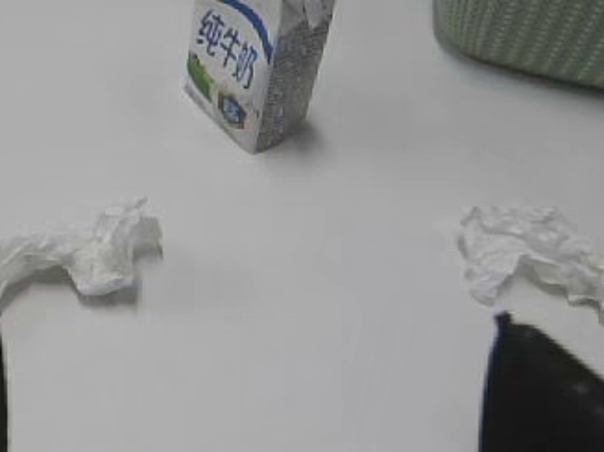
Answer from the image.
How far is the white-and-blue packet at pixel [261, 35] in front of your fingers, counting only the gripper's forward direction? 31.6 cm
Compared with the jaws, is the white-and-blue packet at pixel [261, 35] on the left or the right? right
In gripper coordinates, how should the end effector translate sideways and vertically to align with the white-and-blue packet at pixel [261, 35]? 1.3 cm right, 3.2 cm down
